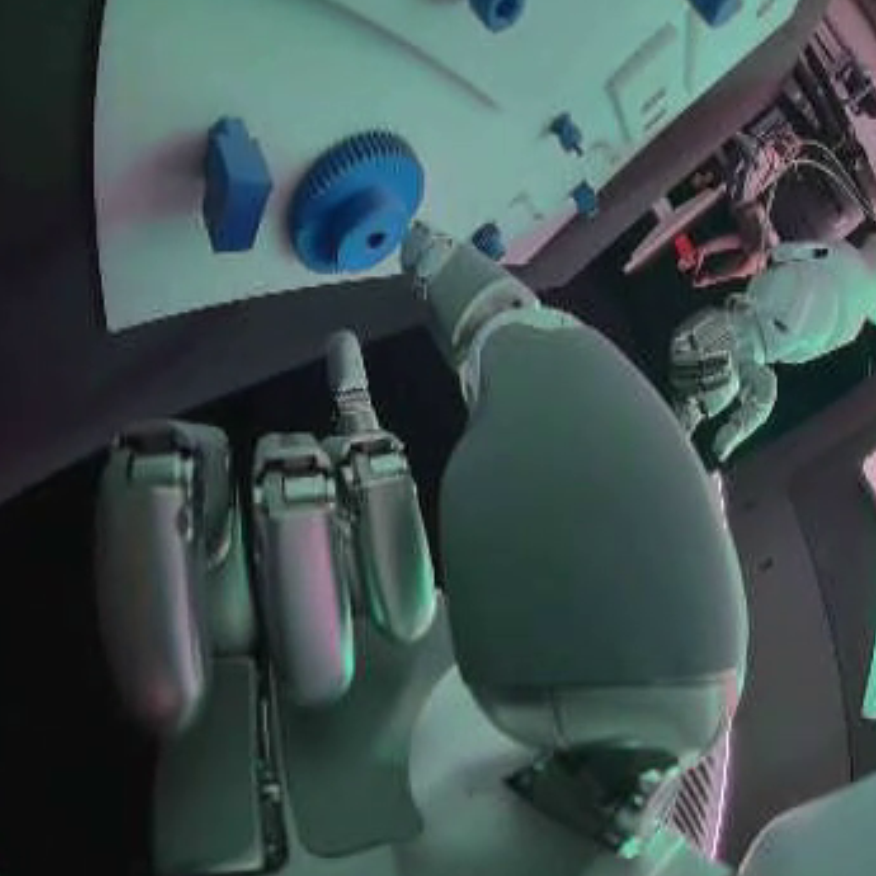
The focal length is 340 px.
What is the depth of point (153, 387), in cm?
15.2
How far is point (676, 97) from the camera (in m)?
0.201
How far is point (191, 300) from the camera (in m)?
0.121
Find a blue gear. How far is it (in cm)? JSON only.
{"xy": [356, 204], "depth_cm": 11.4}
